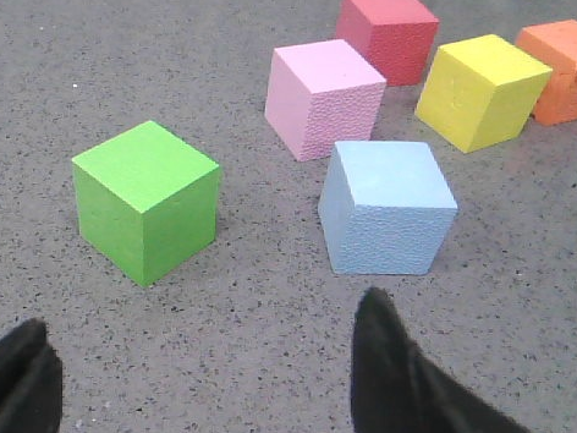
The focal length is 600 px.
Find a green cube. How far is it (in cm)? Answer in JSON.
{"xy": [147, 198], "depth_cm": 31.6}
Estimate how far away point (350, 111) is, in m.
0.43
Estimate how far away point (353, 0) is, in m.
0.51
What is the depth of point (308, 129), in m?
0.43
